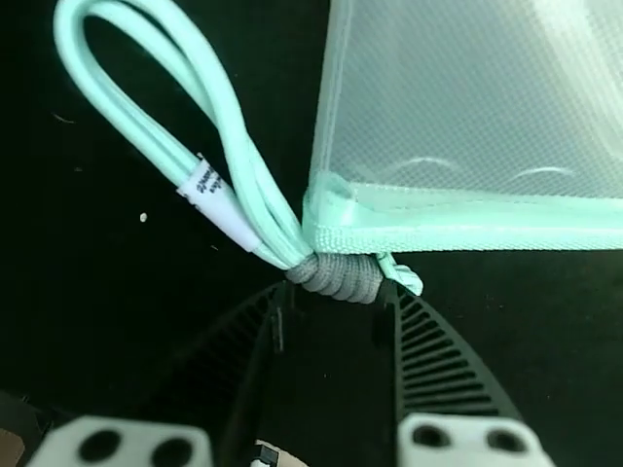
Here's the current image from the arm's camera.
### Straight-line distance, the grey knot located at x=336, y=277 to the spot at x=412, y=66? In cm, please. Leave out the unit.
7.0

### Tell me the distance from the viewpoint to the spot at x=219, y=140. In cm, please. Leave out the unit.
13.6

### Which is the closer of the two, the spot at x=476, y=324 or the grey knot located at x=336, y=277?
grey knot located at x=336, y=277

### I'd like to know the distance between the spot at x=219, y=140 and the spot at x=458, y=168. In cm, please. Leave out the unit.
7.6

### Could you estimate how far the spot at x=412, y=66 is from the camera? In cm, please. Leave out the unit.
12.3

